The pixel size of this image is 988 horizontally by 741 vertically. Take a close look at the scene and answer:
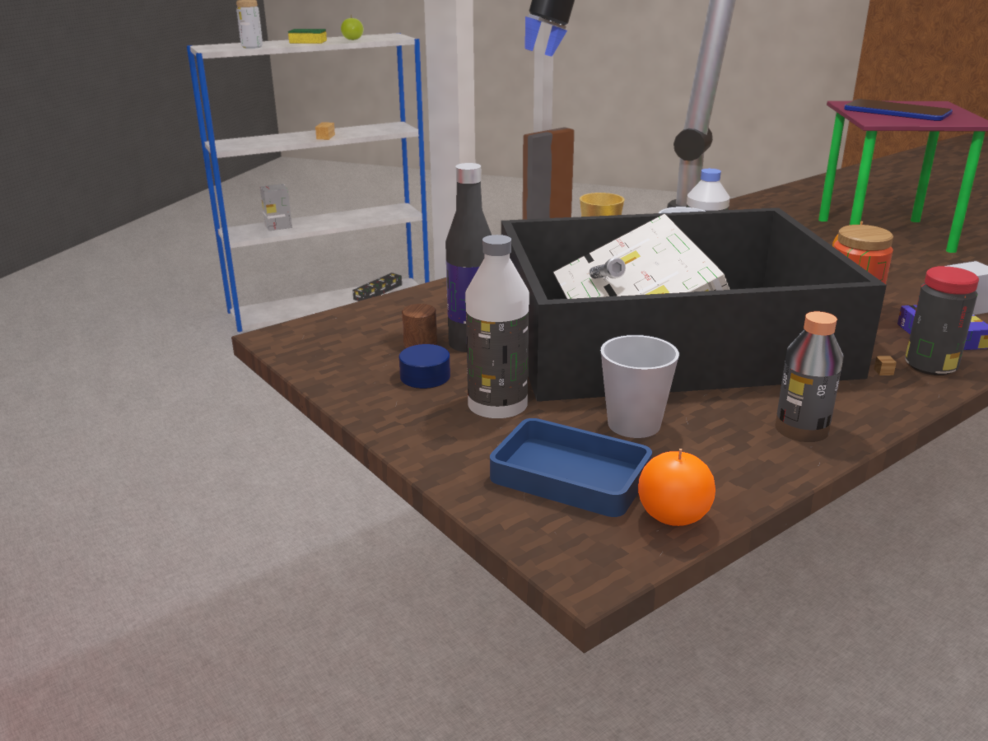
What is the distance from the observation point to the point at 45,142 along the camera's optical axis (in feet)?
11.178

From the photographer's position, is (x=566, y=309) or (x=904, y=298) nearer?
(x=566, y=309)

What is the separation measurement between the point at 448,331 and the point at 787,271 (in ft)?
1.572

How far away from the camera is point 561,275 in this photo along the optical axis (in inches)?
47.78

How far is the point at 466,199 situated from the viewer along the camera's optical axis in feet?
3.511

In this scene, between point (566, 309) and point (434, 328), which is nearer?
point (566, 309)

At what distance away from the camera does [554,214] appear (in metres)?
3.079

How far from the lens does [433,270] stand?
132.09 inches

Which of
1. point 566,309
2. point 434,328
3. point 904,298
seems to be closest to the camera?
point 566,309

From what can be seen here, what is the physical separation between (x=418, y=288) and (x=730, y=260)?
1.499ft

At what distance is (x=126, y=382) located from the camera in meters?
2.573

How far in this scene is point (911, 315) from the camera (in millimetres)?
1178

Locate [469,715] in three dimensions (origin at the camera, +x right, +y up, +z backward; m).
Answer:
(-0.041, -0.575, -1.504)

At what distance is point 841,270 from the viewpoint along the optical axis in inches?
43.11

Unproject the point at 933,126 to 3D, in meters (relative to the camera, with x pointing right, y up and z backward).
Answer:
(0.665, 0.370, -1.363)

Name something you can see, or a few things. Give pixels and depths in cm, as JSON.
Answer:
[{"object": "phone", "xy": [898, 109], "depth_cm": 143.1}, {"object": "block", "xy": [884, 365], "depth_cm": 107.8}]

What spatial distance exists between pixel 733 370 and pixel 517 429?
0.286m

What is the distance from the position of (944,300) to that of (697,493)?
1.513ft
